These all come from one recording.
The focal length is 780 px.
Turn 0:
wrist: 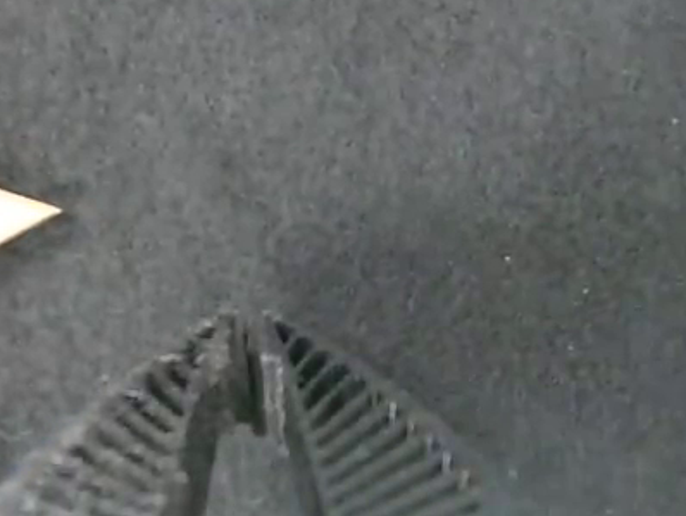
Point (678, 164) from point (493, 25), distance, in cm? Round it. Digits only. 4
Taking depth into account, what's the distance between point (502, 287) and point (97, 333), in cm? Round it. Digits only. 7
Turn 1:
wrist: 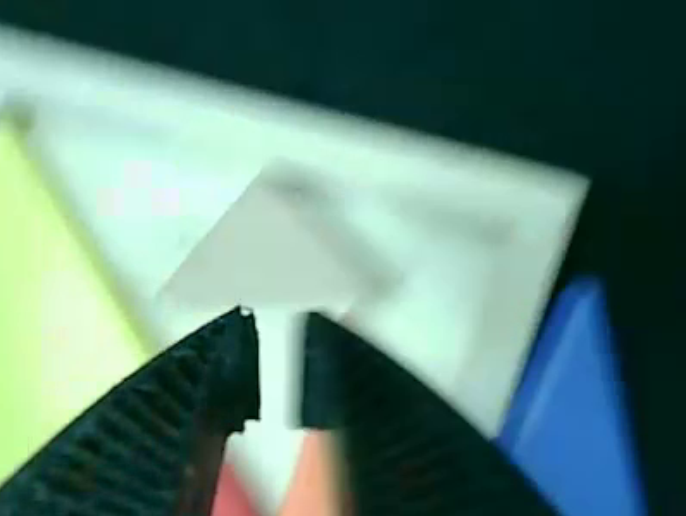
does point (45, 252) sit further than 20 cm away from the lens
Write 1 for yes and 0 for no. 0
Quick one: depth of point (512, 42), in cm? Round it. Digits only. 15
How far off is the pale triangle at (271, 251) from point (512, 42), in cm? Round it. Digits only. 6
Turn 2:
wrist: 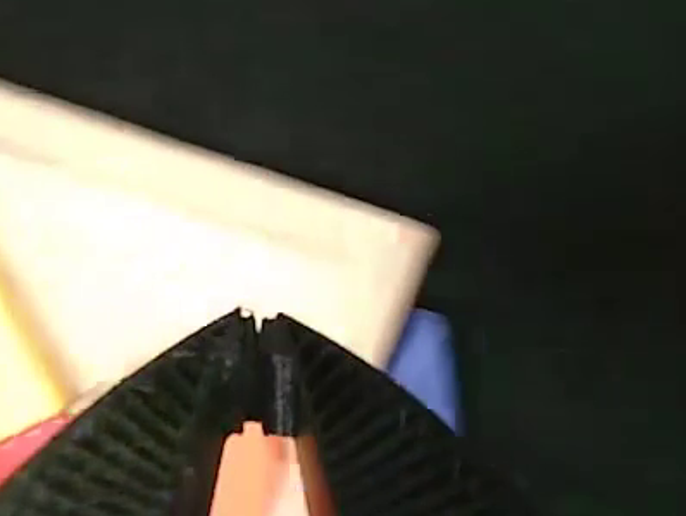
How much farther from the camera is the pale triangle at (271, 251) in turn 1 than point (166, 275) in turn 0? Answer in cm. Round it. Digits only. 2
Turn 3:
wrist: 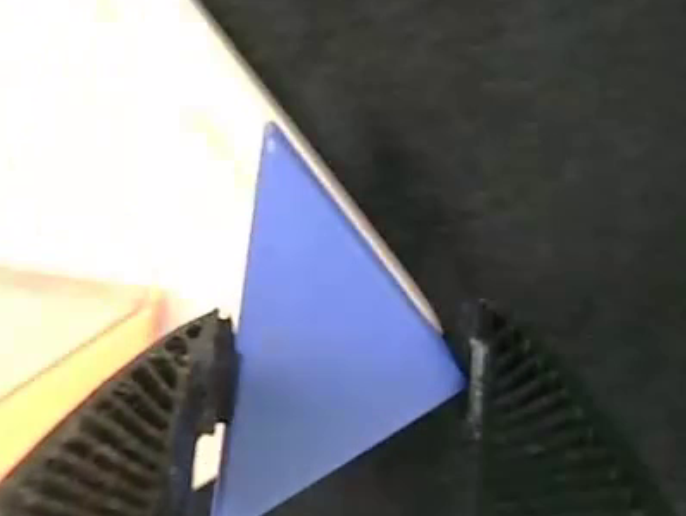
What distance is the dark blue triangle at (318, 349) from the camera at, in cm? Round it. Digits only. 12
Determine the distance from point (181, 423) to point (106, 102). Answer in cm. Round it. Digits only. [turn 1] 8
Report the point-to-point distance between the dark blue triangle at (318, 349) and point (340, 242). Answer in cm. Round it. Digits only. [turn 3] 2
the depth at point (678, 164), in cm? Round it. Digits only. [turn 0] 14
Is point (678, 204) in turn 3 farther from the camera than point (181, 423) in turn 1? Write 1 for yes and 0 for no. 1
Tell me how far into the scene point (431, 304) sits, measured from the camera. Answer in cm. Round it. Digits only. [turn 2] 17
